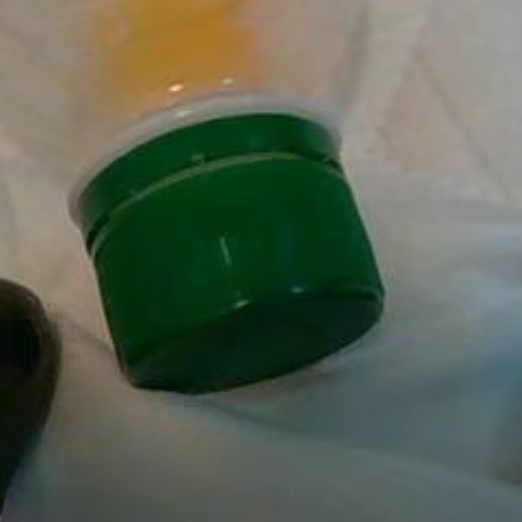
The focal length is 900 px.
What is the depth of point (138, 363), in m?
0.091
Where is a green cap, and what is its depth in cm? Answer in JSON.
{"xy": [226, 244], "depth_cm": 8.8}
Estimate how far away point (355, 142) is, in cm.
11.1
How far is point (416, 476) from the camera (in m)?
0.095
